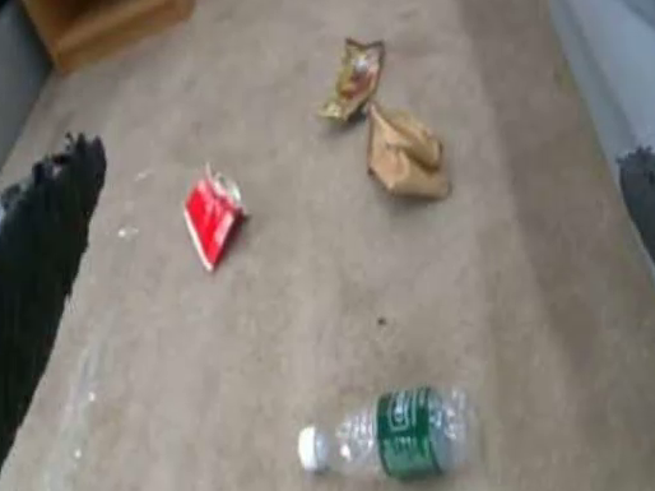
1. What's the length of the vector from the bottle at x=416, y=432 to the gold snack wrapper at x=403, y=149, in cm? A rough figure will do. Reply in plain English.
I'd say 35 cm.
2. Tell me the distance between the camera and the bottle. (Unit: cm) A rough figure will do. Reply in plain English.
Around 59 cm.
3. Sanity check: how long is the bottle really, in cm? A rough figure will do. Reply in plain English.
Best guess, 18 cm.
